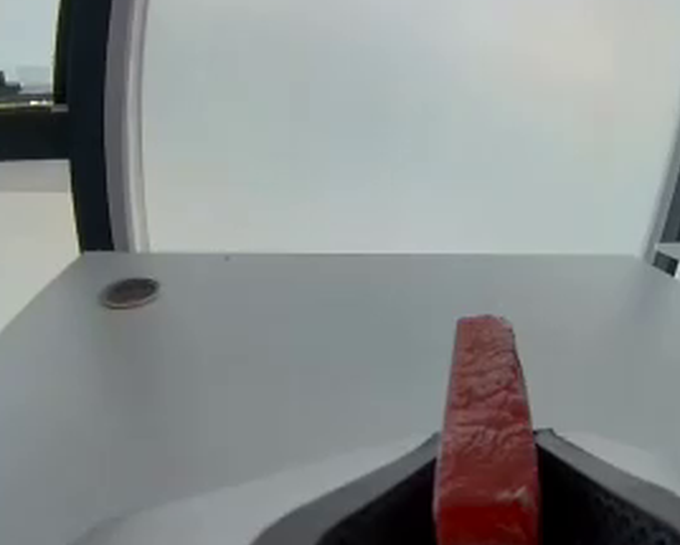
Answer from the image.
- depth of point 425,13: 70.2 cm
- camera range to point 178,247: 85.0 cm
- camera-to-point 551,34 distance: 72.6 cm
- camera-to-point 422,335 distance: 38.7 cm
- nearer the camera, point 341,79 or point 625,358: point 625,358
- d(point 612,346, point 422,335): 21.5 cm
